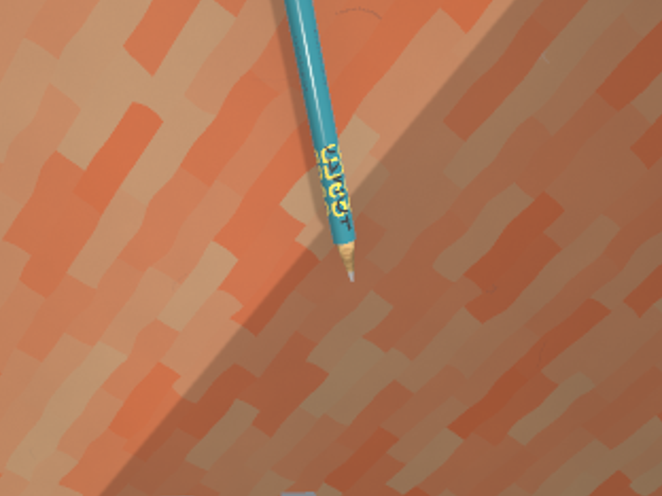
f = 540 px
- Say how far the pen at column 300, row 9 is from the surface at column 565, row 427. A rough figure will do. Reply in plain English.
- Somewhere around 18 centimeters.
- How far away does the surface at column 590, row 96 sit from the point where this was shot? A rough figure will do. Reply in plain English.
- About 18 centimeters from the camera.
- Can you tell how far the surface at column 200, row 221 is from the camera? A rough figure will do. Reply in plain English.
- 17 centimeters from the camera.
